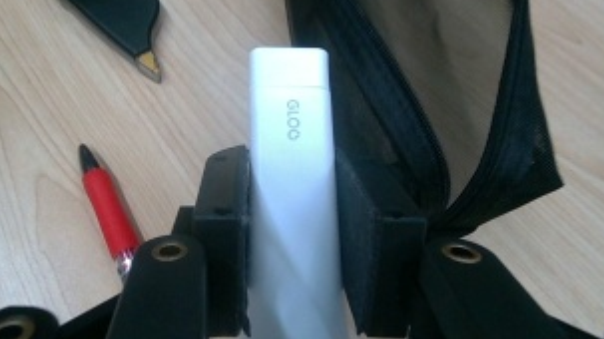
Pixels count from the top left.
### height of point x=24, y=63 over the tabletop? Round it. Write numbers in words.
zero centimetres

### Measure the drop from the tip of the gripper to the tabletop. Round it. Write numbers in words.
seven centimetres

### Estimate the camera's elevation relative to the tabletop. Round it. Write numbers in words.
seventeen centimetres

